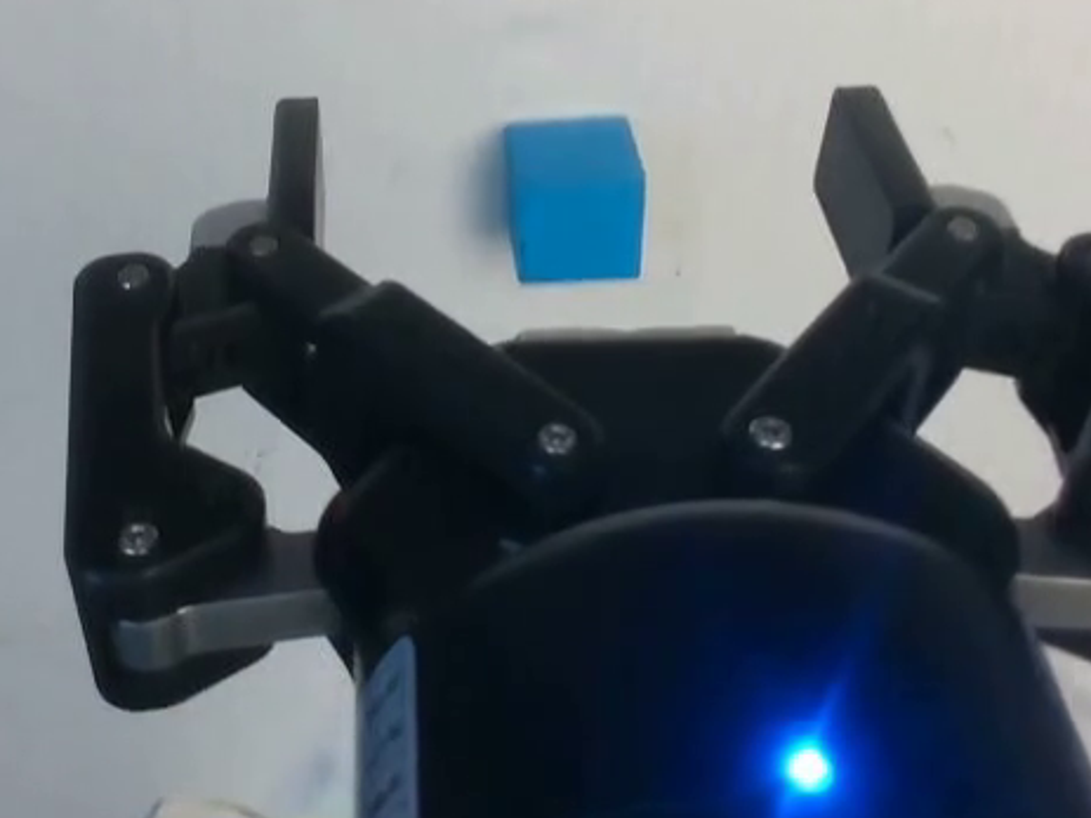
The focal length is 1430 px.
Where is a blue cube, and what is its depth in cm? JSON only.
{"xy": [576, 201], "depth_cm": 55.8}
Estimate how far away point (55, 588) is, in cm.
75.1
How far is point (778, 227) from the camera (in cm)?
62.4
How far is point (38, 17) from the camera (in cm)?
55.4
